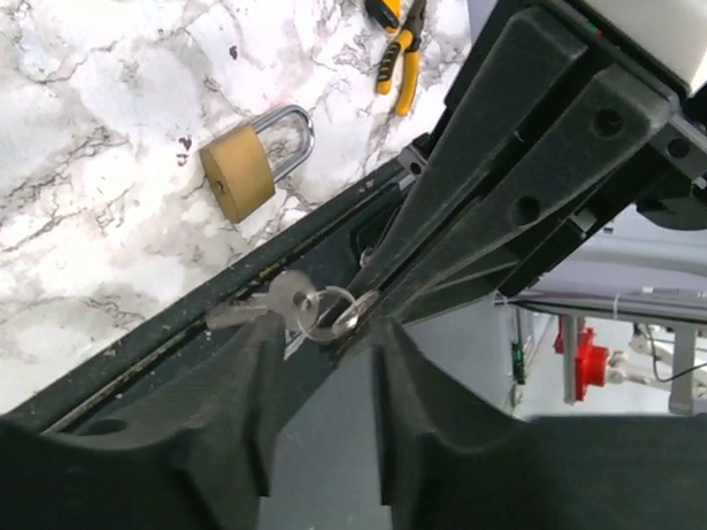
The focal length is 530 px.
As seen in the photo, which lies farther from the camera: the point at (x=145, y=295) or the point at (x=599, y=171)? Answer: point at (x=145, y=295)
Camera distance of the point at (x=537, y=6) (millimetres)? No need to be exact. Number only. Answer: 149
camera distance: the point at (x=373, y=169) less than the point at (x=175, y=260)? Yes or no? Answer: no
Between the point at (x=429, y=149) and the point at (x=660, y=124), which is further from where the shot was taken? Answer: point at (x=429, y=149)
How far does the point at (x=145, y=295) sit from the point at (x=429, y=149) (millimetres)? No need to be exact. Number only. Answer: 206
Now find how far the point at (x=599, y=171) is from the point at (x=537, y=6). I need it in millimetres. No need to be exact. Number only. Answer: 51
